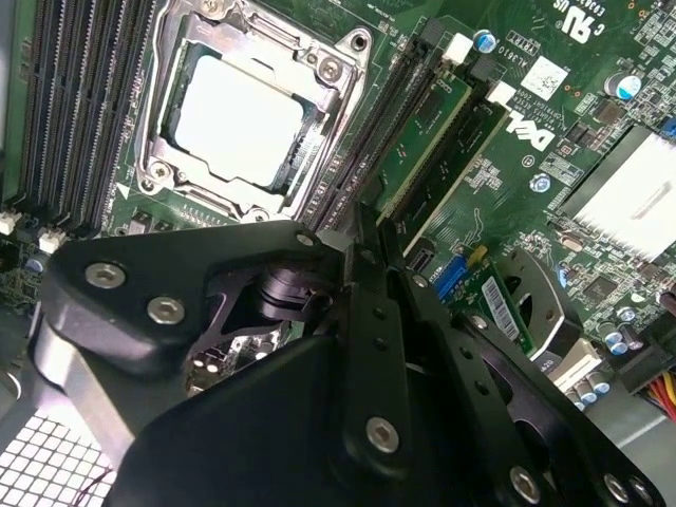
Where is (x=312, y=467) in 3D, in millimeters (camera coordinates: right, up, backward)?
(-4, -31, -60)

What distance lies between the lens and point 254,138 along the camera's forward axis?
6.56 inches

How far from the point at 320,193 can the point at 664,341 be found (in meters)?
0.178

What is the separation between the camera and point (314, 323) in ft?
0.368

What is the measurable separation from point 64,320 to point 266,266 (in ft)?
0.146

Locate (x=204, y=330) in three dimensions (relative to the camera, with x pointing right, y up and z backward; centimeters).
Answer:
(-2.3, -1.4, -7.3)

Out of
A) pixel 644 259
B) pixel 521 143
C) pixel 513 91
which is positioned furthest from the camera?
pixel 644 259

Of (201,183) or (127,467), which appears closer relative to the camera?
(127,467)

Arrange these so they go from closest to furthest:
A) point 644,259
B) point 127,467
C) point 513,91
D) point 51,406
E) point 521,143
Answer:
point 127,467
point 51,406
point 513,91
point 521,143
point 644,259

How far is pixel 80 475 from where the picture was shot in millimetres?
191

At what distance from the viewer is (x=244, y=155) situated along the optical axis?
171mm

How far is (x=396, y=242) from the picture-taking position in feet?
0.483

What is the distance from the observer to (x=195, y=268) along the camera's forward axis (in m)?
0.083

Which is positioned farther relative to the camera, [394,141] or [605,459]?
[394,141]

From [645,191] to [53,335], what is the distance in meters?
0.194

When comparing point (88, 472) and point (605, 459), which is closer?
point (605, 459)

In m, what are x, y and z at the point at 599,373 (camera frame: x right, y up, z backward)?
(0.141, -0.065, -0.221)

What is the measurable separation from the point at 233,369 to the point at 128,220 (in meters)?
0.101

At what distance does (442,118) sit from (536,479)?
0.381ft

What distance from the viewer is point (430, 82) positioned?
15.7 cm

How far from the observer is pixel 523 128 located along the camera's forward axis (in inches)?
6.46

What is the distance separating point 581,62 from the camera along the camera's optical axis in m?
0.151

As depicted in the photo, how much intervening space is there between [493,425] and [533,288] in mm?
84
